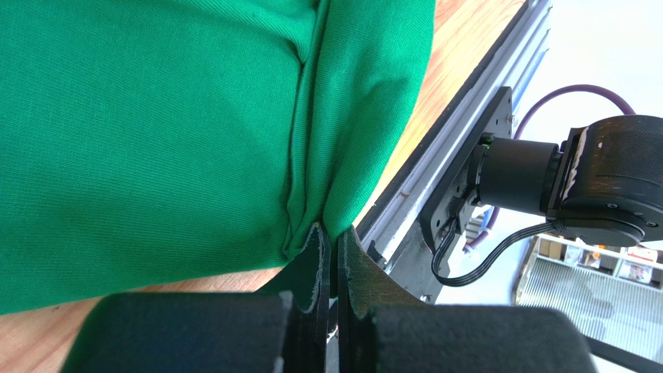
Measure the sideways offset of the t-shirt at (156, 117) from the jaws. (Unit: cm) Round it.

5 cm left

